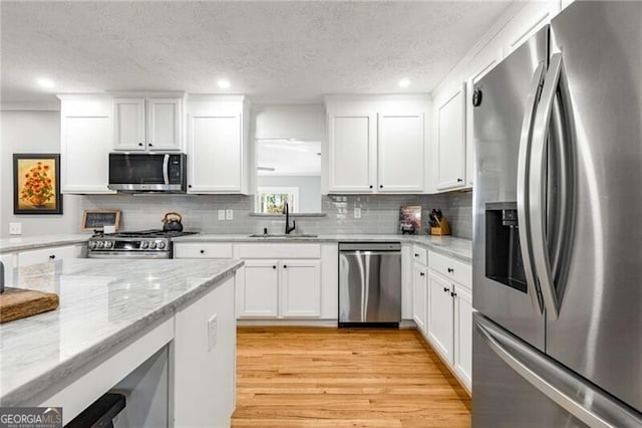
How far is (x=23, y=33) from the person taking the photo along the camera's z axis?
238 cm

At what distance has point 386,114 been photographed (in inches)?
139

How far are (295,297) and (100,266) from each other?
205 centimetres

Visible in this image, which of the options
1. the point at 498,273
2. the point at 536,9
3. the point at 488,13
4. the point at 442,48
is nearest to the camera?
the point at 498,273

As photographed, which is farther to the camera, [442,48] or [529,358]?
[442,48]

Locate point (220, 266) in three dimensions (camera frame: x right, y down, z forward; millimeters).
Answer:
(-451, 235, 1531)

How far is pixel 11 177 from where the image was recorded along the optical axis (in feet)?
12.7

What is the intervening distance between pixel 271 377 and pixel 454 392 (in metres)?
1.19

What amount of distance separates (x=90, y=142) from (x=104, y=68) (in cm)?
96

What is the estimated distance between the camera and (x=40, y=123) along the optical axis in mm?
3861

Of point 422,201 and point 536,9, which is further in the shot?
point 422,201

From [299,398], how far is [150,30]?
2.57 m

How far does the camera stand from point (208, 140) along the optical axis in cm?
355

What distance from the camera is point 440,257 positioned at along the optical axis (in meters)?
2.48

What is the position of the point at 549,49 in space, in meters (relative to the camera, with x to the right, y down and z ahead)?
(0.64, -0.46, 0.95)

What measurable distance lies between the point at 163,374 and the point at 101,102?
3.49 meters

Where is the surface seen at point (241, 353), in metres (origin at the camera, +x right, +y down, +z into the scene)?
(-0.64, 1.11, 2.75)

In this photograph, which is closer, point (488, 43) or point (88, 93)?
point (488, 43)

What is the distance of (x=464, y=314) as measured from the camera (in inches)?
79.6

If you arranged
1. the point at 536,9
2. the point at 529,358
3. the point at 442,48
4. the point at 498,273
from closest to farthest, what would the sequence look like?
the point at 529,358 < the point at 498,273 < the point at 536,9 < the point at 442,48

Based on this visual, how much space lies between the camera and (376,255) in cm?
323

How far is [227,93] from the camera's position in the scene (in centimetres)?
350

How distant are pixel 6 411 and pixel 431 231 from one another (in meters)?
3.59
